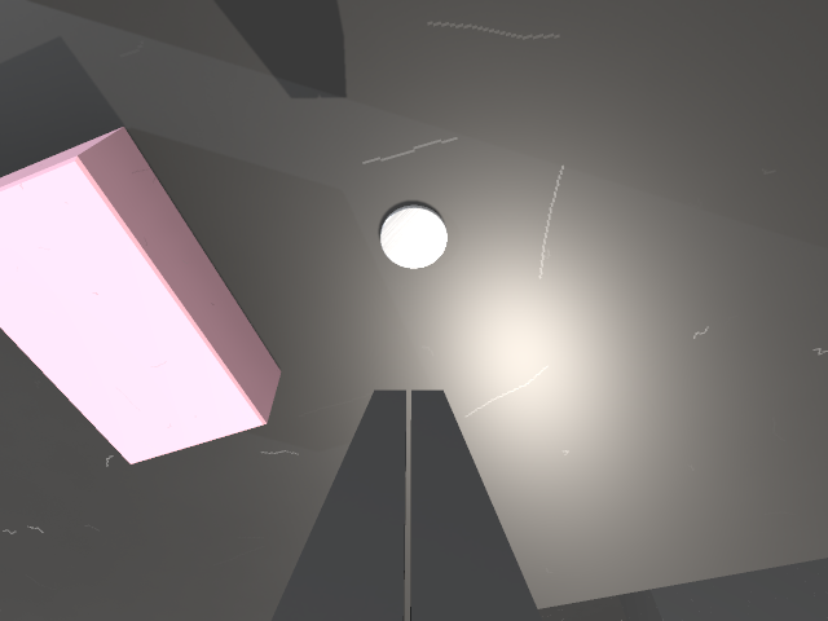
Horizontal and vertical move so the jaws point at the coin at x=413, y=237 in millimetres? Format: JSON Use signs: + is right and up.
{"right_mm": 1, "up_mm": 12}
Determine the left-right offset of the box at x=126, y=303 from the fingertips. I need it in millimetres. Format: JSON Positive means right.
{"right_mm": -78}
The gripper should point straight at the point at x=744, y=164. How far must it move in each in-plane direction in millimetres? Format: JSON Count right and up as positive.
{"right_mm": 99, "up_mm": 33}
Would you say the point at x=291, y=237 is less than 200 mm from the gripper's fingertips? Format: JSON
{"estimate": true}
